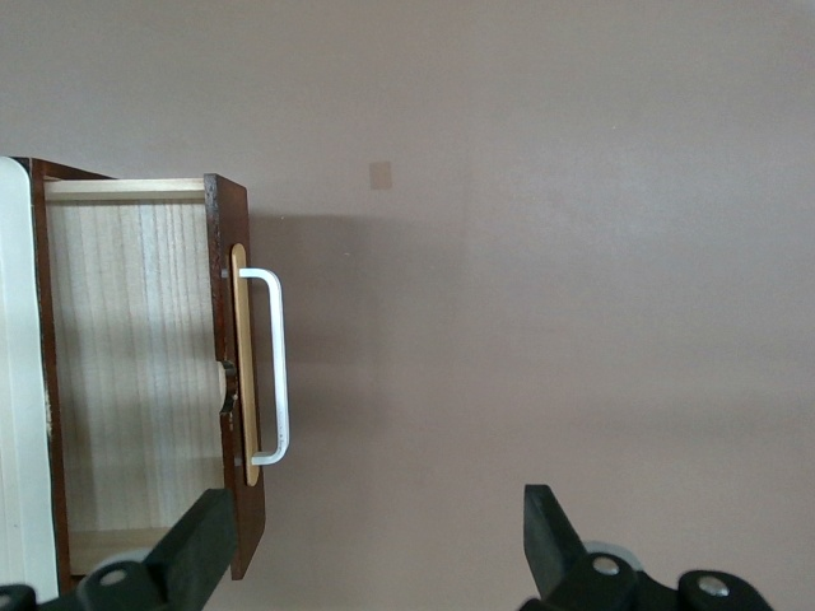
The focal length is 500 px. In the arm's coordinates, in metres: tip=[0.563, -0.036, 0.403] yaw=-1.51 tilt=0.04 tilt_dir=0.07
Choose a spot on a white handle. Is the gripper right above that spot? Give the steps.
White handle: at (247, 273)
Spot straight below the gripper: (398, 313)
Gap right in the image ~ -0.120 m
Gap up in the image ~ 0.055 m
Image right, in the arm's axes = (cos(yaw), sin(yaw)) = (cos(-1.51), sin(-1.51)) = (0.061, -0.998)
Image up, in the arm's axes = (-sin(yaw), cos(yaw)) = (0.998, 0.061)
Move = gap right * image right + gap up * image up = -0.120 * (0.061, -0.998) + 0.055 * (0.998, 0.061) = (0.048, 0.123) m
New position = tip + move = (0.563, -0.036) + (0.048, 0.123) = (0.611, 0.087) m
Distance to move = sqrt(0.048**2 + 0.123**2) = 0.132 m
Lined up (within 0.02 m)? 0.132 >= 0.02, so no
